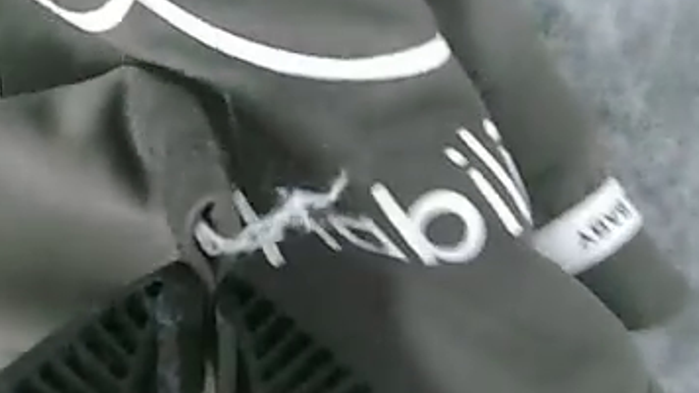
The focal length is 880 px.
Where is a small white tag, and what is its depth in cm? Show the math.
Position in the image: (603, 221)
Edges: (573, 209), (606, 255)
Size in the image = sqrt((606 - 573)^2 + (255 - 209)^2) = 57 px
Actual size: about 1.0 cm
Depth = focal length * actual size / size in the image = 880 * 1.0 / 57 = 15.4 cm
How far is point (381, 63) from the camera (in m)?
0.137
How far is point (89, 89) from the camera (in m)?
0.143
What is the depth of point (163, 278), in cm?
12.6
